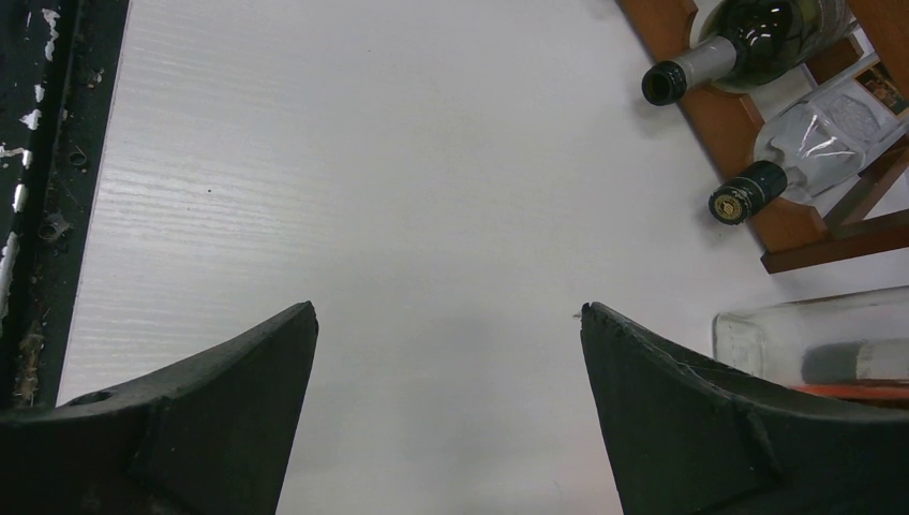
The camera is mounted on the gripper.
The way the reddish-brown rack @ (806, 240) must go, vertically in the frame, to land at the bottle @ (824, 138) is up.
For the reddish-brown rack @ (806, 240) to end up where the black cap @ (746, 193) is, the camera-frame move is 2.6 inches to the left, 1.2 inches up and 1.3 inches back.
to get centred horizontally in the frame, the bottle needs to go left.
